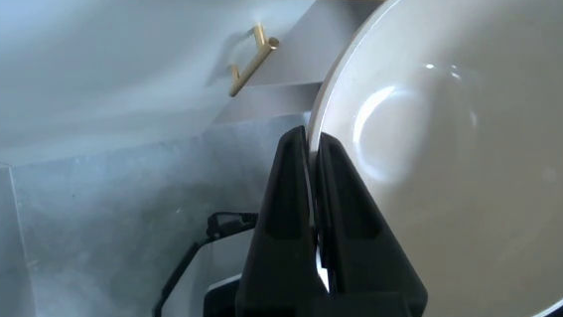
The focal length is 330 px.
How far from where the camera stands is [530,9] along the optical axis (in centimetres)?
13.7

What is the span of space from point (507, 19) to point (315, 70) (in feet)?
1.59

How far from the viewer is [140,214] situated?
0.85 m

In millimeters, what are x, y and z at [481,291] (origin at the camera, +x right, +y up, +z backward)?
(96, -64, -153)

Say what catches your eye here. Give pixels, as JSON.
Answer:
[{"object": "brass handle", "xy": [255, 66]}]

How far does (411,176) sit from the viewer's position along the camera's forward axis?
177 mm

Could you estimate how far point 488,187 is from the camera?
17.4cm

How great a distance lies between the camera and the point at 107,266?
811 millimetres

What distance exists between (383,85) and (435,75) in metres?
0.03

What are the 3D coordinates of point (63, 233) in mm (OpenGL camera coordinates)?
(-522, -178, -773)

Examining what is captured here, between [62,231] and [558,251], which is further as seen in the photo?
[62,231]

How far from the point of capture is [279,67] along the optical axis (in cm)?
58.6

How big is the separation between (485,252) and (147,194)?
830 mm

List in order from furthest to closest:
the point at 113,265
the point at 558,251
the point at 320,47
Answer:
the point at 113,265, the point at 320,47, the point at 558,251

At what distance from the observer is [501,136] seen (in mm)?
171

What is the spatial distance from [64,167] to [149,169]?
0.19 m

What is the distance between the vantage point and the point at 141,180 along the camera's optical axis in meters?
0.85

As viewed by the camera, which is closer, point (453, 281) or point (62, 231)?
point (453, 281)
